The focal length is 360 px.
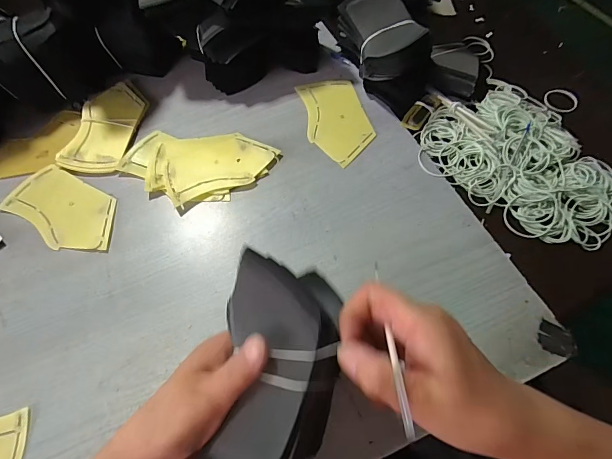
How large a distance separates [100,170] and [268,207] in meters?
0.21

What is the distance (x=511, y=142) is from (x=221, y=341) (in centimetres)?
39.4

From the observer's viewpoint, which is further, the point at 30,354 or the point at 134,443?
the point at 30,354

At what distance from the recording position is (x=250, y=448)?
212 mm

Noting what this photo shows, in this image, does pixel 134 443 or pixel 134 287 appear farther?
pixel 134 287

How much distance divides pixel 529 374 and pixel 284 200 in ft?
0.95

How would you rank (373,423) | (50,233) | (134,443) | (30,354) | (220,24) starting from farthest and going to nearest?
(220,24) > (50,233) > (30,354) > (373,423) > (134,443)

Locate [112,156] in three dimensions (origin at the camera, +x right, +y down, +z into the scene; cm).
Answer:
(-23.9, -9.0, 43.7)

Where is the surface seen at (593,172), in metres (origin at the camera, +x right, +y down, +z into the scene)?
(0.321, -0.064, 0.416)

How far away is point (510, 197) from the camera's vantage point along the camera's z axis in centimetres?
41.0

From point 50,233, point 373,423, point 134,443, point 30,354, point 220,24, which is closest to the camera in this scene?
point 134,443

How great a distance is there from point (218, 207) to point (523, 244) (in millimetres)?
334

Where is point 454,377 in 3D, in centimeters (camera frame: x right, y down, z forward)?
(8.2, 8.3, 20.1)

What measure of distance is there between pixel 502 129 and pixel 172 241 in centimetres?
40.4

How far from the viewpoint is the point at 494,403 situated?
20.2 cm

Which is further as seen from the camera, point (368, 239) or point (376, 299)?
point (368, 239)

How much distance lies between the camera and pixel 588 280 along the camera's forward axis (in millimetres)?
382

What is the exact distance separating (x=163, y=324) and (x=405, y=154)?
1.092 ft

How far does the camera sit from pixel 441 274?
0.37m

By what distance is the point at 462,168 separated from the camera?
17.04 inches

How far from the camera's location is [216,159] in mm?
437

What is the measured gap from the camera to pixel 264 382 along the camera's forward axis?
22.9 cm

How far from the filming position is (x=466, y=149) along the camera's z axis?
44.2 centimetres
